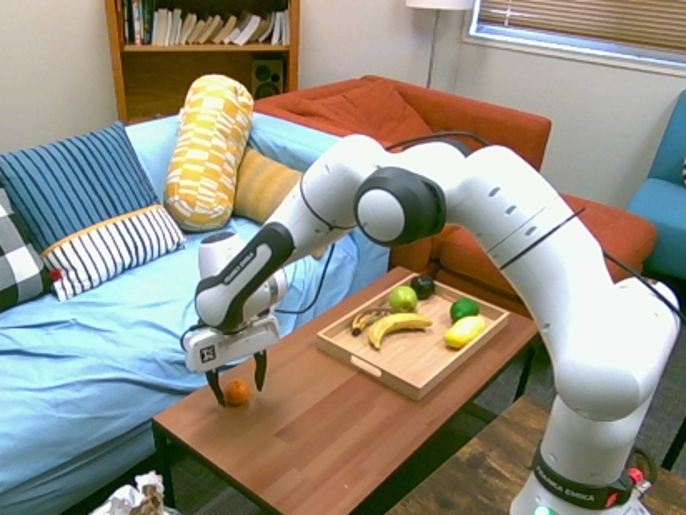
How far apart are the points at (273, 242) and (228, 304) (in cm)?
14.7
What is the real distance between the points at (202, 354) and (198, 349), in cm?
1.4
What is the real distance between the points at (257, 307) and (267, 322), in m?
0.177
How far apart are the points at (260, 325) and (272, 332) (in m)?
0.031
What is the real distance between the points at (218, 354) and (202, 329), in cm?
6.1
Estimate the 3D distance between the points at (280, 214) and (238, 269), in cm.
11.4
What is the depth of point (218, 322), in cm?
111.7
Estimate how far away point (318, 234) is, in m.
0.995
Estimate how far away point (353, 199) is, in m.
0.940
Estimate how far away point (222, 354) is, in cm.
129.6
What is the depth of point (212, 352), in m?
1.283
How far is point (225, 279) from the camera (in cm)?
107.7
